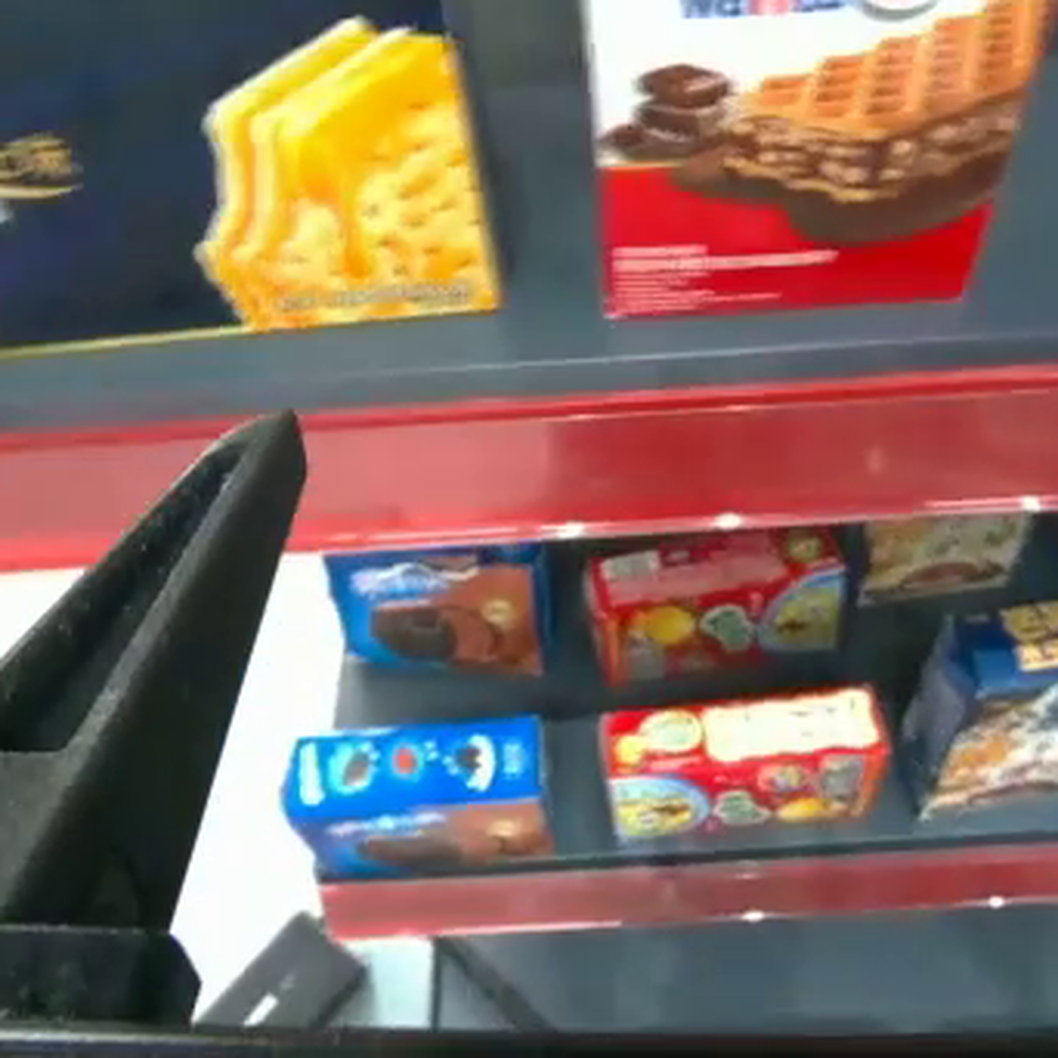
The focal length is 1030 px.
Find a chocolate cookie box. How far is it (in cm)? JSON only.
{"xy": [419, 796], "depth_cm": 52.5}
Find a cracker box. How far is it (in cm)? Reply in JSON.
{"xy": [116, 140], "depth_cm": 22.6}
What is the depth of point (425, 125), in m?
0.227
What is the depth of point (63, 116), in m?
0.222
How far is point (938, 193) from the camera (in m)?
0.241
